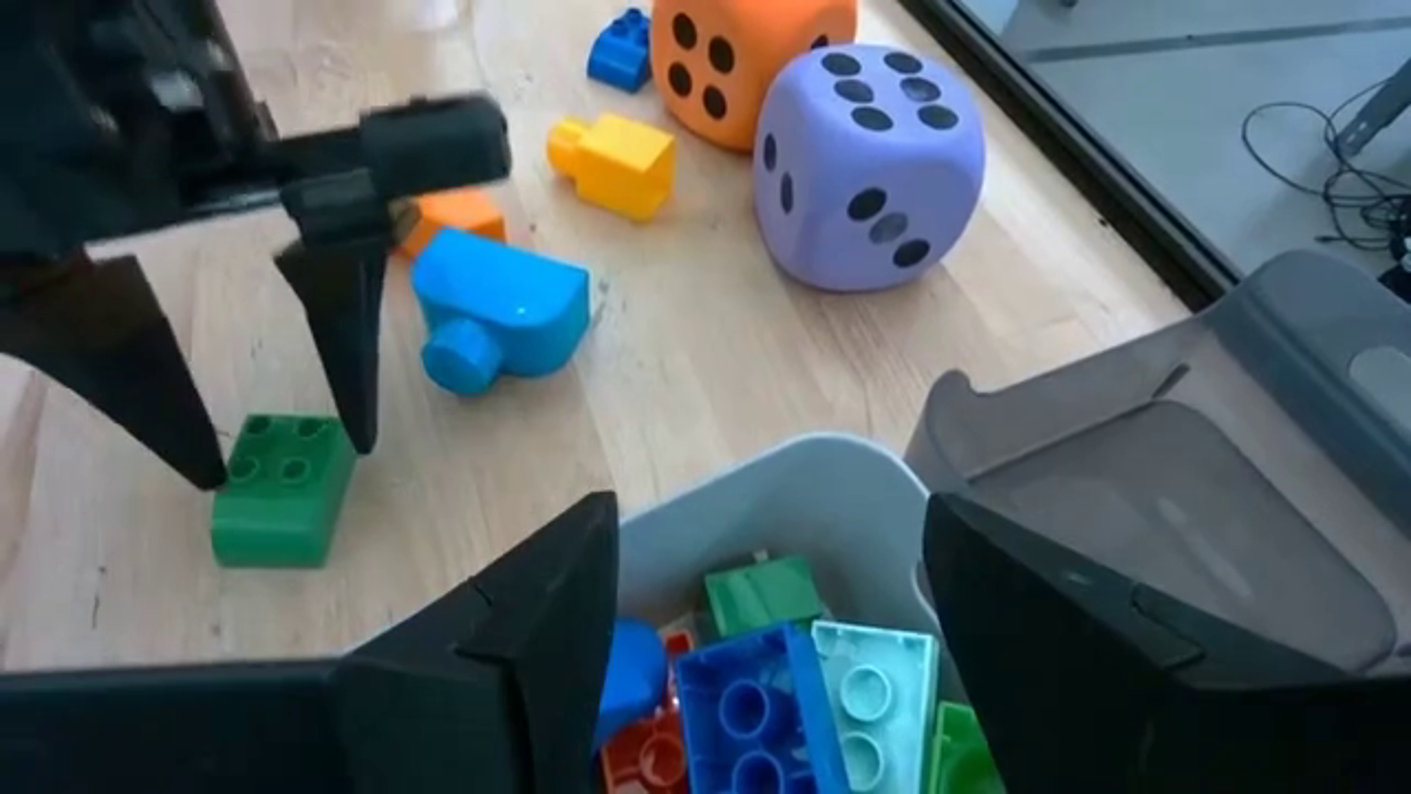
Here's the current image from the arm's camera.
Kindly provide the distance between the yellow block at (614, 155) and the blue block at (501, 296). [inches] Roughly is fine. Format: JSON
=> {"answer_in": 4}
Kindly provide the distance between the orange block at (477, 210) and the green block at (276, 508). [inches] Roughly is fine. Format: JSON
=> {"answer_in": 5}
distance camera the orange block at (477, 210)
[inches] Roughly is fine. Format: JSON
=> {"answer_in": 11}
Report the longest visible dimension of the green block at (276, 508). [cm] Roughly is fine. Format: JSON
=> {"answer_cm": 5}
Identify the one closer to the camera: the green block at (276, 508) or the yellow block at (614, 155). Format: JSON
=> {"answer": "green block"}
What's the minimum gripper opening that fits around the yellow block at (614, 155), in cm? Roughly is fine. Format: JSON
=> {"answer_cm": 6}
